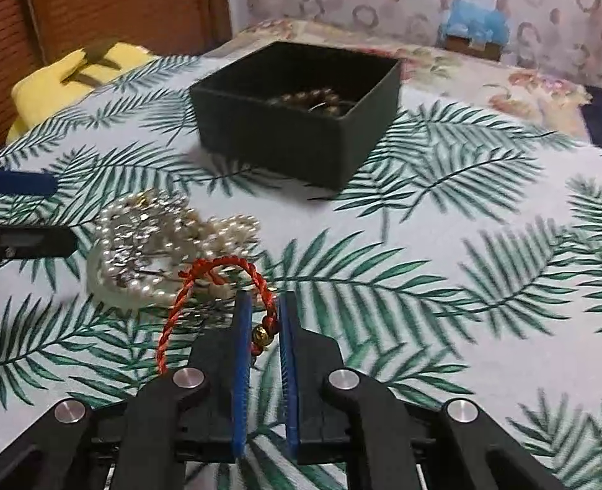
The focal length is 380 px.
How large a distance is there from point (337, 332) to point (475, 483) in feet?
0.435

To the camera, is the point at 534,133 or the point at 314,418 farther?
the point at 534,133

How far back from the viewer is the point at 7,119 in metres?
0.724

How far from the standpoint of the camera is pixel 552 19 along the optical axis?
1406mm

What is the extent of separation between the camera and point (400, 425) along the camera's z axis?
6.9 cm

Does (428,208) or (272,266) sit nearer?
(272,266)

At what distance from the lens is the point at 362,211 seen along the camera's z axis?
0.798ft

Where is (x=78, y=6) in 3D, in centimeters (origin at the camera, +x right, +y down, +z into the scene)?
(-59.3, -63.6, 75.2)

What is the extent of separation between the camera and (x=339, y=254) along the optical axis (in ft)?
0.719

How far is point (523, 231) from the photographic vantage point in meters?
0.223

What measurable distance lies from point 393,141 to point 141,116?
25.4 cm

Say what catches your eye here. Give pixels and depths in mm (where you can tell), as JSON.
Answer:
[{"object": "small gold bead", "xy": [260, 338]}, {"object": "yellow plush toy", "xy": [62, 70], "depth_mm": 604}]

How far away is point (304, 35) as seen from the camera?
51.00 inches

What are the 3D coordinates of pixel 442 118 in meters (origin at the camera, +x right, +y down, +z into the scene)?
(0.133, -0.113, 0.323)

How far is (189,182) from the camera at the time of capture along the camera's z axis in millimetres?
273

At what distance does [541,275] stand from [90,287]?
10.60 inches

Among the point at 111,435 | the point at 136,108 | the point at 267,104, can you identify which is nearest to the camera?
the point at 111,435

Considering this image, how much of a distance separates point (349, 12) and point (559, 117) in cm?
145.1
